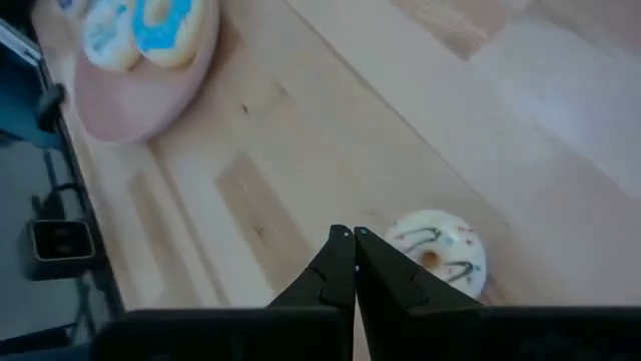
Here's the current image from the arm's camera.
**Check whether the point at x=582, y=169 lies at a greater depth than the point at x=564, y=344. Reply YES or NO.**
YES

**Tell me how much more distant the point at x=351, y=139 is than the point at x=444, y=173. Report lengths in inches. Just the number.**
1.2

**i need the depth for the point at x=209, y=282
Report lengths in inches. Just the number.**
9.4

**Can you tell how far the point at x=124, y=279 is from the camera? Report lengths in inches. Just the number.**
11.3

